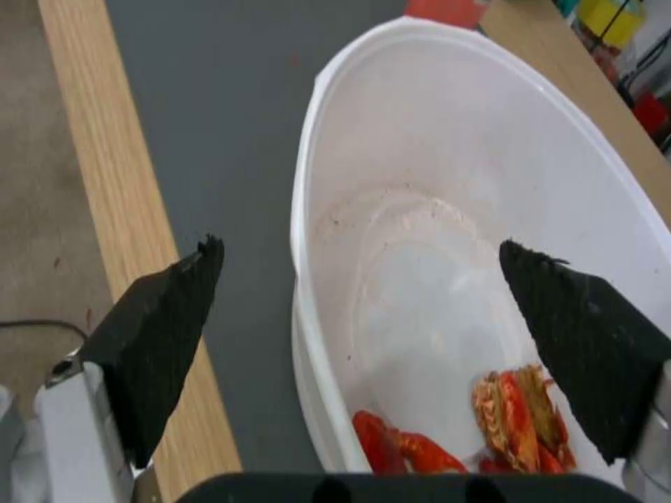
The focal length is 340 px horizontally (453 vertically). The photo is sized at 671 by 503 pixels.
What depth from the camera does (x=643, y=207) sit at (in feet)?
0.650

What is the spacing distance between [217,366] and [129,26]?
7.75 inches

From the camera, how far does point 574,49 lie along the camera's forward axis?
1.672 ft

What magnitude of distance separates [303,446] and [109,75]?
0.702 feet

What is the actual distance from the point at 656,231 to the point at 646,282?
0.023 m

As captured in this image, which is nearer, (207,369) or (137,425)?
(137,425)

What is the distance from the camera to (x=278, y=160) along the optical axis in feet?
0.798

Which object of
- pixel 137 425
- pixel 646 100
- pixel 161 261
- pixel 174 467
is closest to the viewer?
pixel 137 425

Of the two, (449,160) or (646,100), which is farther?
(646,100)

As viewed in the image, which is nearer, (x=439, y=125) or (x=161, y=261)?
(x=161, y=261)

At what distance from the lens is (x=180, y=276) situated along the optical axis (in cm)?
9.1

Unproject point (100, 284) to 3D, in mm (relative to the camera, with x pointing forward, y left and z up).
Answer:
(818, 573, -62)

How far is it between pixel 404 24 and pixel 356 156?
6.2 cm

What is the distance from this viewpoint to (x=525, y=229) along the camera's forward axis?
0.795 feet

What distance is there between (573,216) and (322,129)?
18.0 cm

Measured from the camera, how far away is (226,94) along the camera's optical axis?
248 mm

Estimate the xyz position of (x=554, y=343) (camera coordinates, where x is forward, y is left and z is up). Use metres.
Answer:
(0.097, -0.063, -0.020)

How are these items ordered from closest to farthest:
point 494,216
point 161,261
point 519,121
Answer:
point 161,261 < point 519,121 < point 494,216

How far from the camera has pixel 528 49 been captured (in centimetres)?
45.2

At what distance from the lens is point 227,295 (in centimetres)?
19.6

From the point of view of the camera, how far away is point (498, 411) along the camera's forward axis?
0.205 metres

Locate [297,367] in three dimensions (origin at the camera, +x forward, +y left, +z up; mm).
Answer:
(185, 21, -48)

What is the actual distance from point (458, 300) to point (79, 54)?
286mm
